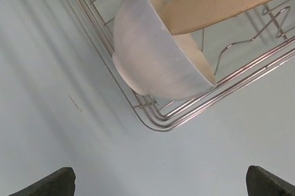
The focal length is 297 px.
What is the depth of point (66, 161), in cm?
36.7
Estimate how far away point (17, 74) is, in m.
0.36
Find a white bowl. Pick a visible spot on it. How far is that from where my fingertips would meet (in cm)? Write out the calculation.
Where the fingertips would meet: pixel (159, 174), depth ≈ 14.9 cm
White bowl: pixel (153, 50), depth ≈ 23.1 cm
Ahead = object depth − fingertip depth = 23.1 − 14.9 = 8.2 cm
Right of the fingertips ≈ -0.6 cm
Down from the fingertips ≈ -8.7 cm
Total distance = √(ahead² + right² + down²) = √(8.2² + (-0.6)² + (-8.7)²) = 12.0 cm
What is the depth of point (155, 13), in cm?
22.4
